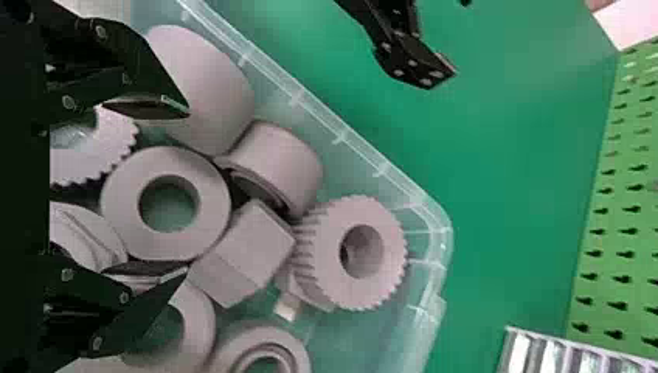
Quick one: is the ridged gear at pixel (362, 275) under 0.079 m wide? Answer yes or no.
No
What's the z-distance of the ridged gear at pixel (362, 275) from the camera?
318 mm
